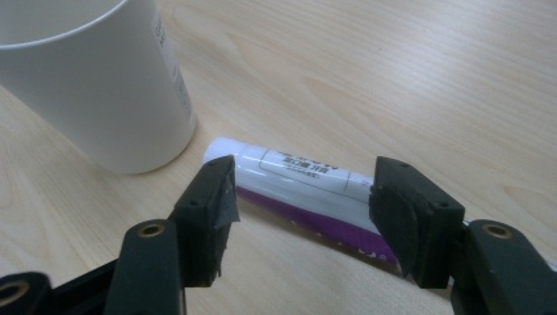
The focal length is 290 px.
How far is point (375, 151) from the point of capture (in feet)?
0.600

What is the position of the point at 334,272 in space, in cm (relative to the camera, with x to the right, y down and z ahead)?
(2.9, 5.9, 14.6)

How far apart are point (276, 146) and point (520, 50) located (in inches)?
8.54

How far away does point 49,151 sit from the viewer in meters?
0.189

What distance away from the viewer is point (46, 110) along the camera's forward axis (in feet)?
0.403

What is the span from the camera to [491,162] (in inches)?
6.99

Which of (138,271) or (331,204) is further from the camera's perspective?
(331,204)

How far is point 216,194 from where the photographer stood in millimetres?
76

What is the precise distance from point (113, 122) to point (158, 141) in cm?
2.8

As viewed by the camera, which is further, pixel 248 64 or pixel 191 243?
pixel 248 64

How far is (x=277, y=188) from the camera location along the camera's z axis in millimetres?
144

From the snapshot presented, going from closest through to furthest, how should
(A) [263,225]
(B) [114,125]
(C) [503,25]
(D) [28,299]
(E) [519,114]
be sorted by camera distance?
(D) [28,299], (B) [114,125], (A) [263,225], (E) [519,114], (C) [503,25]

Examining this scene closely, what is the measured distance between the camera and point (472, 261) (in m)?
0.062

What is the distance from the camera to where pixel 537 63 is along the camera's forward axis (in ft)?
0.726

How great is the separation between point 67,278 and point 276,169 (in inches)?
4.83

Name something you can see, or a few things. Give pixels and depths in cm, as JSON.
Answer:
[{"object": "cup", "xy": [92, 84], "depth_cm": 11.4}, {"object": "tube", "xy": [296, 180], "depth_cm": 14.2}]

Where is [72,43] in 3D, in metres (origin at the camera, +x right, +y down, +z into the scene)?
(-0.071, -0.039, 0.098)

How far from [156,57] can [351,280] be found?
0.143 m
